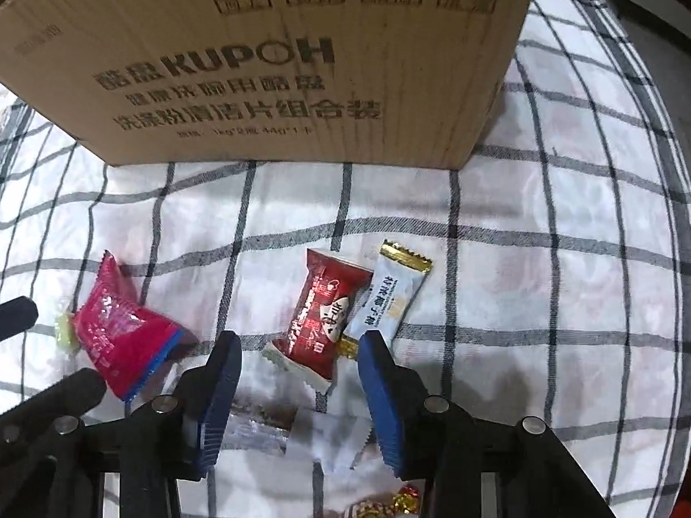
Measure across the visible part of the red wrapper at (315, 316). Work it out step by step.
Actual size ~ 5.7 cm
Endpoints: (294, 372), (339, 259)
Apparent size = sqrt((339 - 294)**2 + (372 - 259)**2) = 122 px
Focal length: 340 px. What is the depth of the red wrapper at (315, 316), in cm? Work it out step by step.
Depth = focal length * actual size / apparent size = 340 * 5.7 / 122 = 15.9 cm
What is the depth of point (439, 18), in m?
0.077
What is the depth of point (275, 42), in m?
0.099
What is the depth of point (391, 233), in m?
0.172
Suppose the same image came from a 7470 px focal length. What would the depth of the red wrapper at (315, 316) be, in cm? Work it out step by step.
Depth = focal length * actual size / apparent size = 7470 * 5.7 / 122 = 349.0 cm
